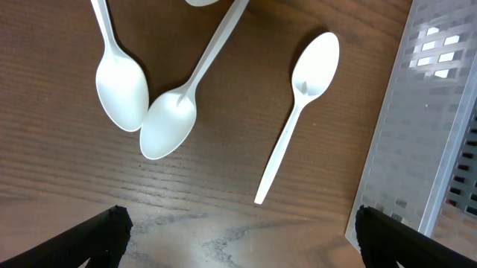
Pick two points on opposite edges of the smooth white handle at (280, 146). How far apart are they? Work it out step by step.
Actual size ≈ 10.3 cm
Edges: (257, 203), (298, 105)
Size in the image = √((298 − 257)² + (203 − 105)²) = 106 px
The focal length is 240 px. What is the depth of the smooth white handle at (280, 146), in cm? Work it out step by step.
Depth = focal length × actual size ÷ size in the image = 240 × 10.3 ÷ 106 = 23.3 cm
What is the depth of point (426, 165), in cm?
18.4
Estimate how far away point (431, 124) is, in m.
0.188
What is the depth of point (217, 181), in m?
0.225
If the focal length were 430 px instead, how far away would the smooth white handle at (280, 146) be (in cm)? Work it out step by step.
Depth = focal length × actual size ÷ size in the image = 430 × 10.3 ÷ 106 = 41.8 cm
